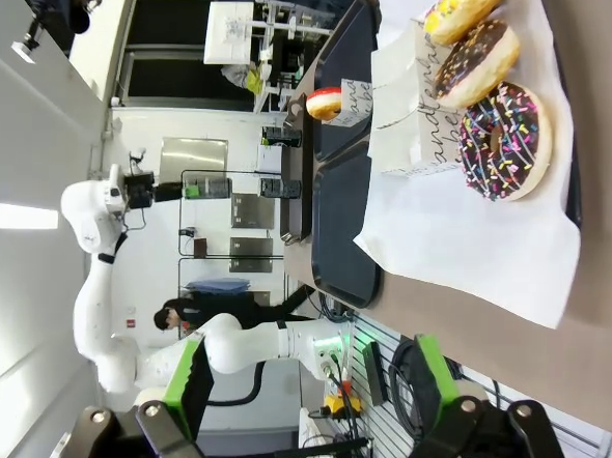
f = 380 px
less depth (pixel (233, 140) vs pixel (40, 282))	Pixel (40, 282)
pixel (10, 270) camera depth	2.03 m
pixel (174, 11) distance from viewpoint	3.51 m
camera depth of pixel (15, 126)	2.00 m
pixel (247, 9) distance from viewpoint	2.12 m
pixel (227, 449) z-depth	3.11 m
